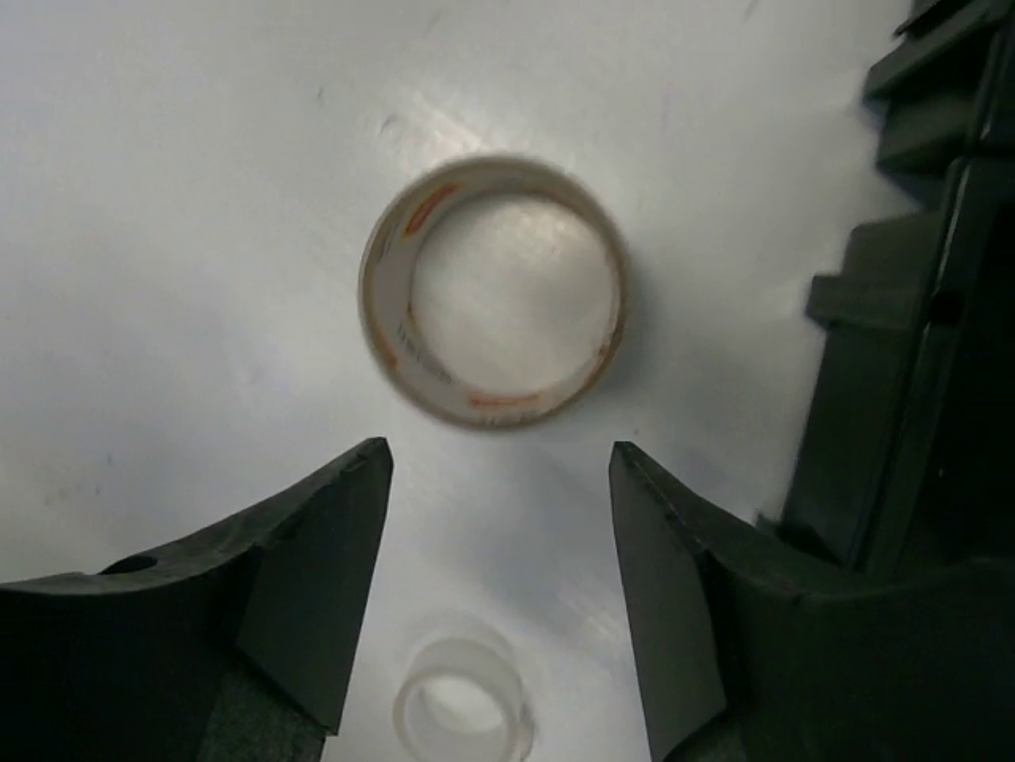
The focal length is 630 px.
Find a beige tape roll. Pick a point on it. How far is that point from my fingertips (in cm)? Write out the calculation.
Where the fingertips would meet: at (497, 456), depth: about 14.9 cm
Beige tape roll: at (455, 183), depth: about 19.2 cm
Ahead = object depth - fingertip depth = 19.2 - 14.9 = 4.3 cm
Right of the fingertips: about -1.4 cm
Down from the fingertips: about -7.9 cm
Total distance = sqrt(ahead^2 + right^2 + down^2) = sqrt(4.3^2 + (-1.4)^2 + (-7.9)^2) = 9.1 cm
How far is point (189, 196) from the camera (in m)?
0.238
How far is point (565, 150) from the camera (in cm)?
22.0
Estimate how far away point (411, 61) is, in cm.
22.1
